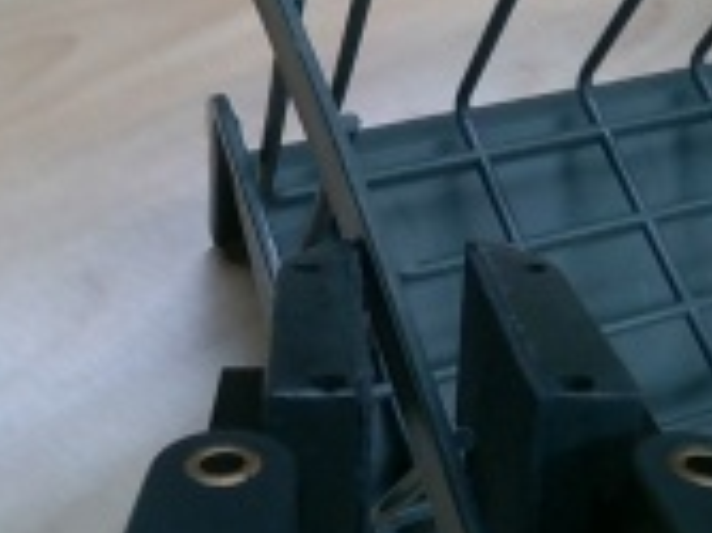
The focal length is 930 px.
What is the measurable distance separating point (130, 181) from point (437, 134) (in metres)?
0.072

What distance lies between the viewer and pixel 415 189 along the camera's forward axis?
197 millimetres

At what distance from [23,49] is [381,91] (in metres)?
0.090

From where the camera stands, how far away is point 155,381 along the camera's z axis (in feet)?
0.641

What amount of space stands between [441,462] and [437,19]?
18.0 centimetres

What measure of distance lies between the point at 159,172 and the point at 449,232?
71 mm

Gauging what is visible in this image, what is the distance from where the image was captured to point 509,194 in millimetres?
200

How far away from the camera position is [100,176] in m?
0.213

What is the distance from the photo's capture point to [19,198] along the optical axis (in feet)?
0.681

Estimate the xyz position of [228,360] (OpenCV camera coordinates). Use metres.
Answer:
(-0.028, 0.020, 0.200)

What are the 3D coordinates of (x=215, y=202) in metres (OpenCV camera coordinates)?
(-0.031, -0.014, 0.204)

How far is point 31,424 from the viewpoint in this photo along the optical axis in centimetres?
18.7

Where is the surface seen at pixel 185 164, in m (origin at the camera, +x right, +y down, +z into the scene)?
(-0.041, -0.024, 0.219)

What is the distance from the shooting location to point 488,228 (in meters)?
0.197

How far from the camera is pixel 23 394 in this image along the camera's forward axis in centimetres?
18.9

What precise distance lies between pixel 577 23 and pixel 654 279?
0.299 ft

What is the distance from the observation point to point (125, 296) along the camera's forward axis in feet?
0.663
